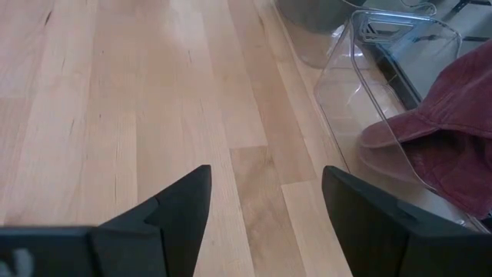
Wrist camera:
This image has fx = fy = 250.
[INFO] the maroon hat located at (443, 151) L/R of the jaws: right
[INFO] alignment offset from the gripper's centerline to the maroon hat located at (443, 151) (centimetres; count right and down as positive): (15, 2)
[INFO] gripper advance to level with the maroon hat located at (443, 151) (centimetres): 8
